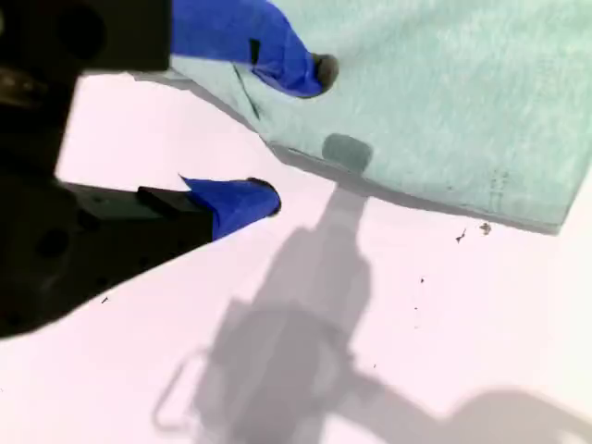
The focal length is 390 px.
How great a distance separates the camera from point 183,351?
179 mm

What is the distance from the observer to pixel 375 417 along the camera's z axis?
5.11 inches

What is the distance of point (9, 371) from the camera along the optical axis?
24.0 centimetres

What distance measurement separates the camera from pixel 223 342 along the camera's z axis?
0.169m

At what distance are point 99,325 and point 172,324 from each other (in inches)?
2.11

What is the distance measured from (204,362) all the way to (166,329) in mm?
30

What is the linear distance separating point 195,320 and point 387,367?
91 millimetres

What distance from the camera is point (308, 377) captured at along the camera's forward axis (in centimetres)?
14.5

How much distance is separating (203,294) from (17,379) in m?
0.146

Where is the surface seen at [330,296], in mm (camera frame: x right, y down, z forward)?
(5, 35, 149)

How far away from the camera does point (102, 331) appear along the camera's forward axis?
209mm

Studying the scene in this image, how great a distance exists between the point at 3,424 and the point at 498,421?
0.263 metres

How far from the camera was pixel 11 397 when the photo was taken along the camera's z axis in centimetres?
23.2

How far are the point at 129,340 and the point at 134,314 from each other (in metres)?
0.014

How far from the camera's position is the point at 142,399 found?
18.3cm

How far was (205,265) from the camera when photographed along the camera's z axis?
0.608 feet

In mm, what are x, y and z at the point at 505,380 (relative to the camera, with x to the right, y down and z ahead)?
(53, 52, 115)

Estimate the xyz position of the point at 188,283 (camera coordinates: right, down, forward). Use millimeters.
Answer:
(-61, 36, 188)
